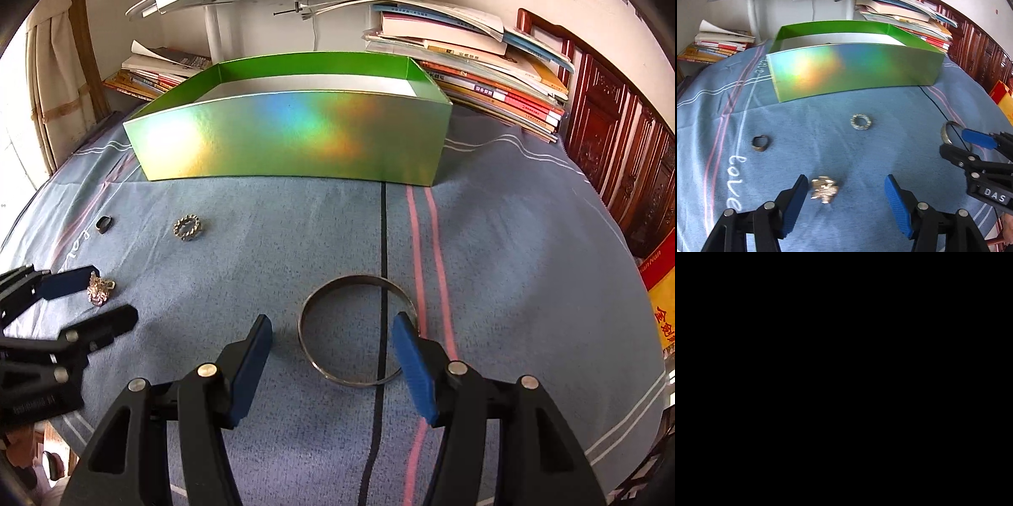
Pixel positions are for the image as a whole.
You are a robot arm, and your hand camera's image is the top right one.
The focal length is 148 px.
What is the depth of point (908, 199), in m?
0.08
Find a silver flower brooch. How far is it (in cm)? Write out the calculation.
Location: (824, 190)
Edges: (811, 189), (838, 189)
Apparent size = 838 − 811 = 27 px
True size ≈ 2.3 cm
Depth = focal length × true size ÷ apparent size = 148 × 2.3 ÷ 27 = 12.6 cm
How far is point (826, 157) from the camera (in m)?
0.14
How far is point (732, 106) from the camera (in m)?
0.18
